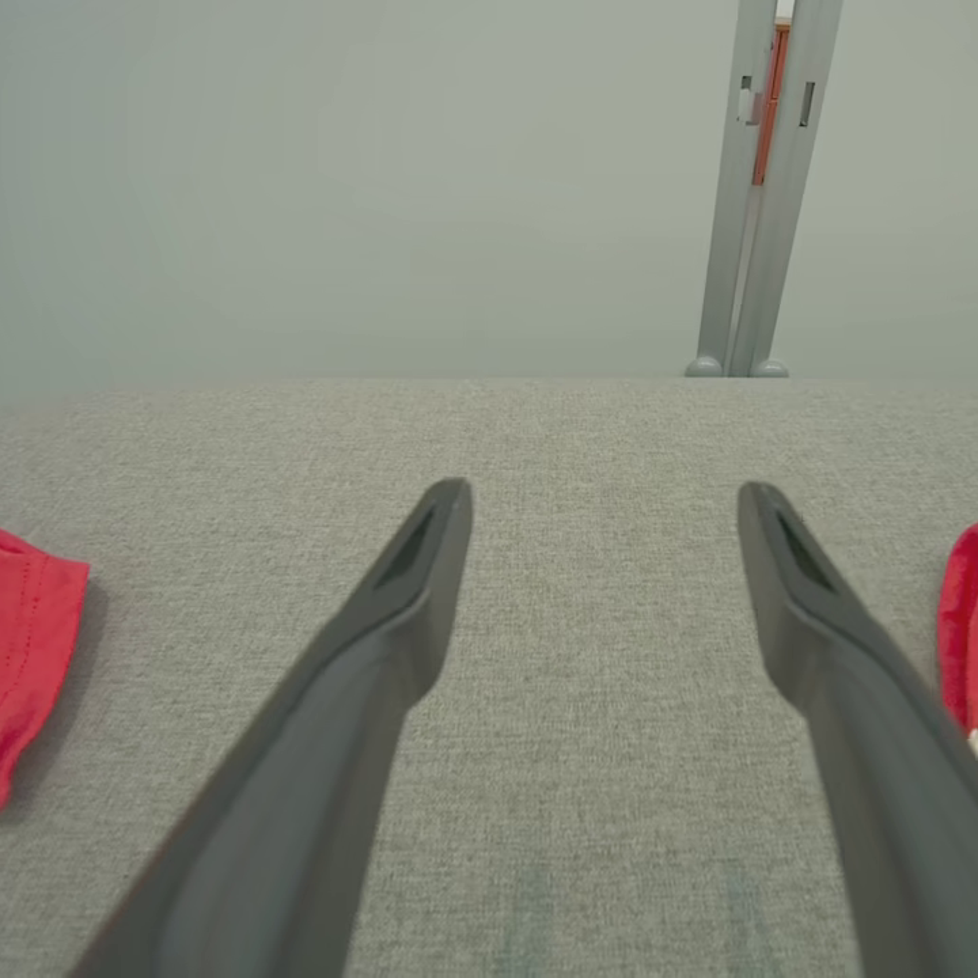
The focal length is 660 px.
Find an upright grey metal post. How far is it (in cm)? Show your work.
Position in the image: (754, 204)
Edges: (719, 182), (803, 194)
Size in pixels = sqrt((803 - 719)^2 + (194 - 182)^2) = 85 px
Physical size: about 7.8 cm
Depth = focal length * physical size / size in pixels = 660 * 7.8 / 85 = 60.6 cm
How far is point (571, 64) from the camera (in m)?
0.54
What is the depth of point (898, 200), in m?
0.61
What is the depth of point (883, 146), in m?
0.58
